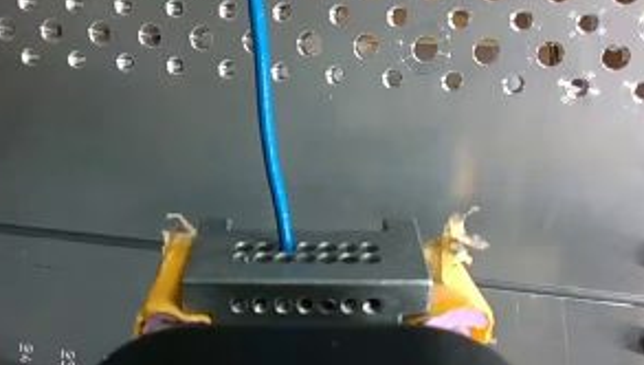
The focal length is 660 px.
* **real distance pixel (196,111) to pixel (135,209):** 4.8 centimetres
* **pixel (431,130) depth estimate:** 23.0 centimetres
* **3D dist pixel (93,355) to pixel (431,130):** 16.8 centimetres
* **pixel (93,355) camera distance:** 27.4 centimetres
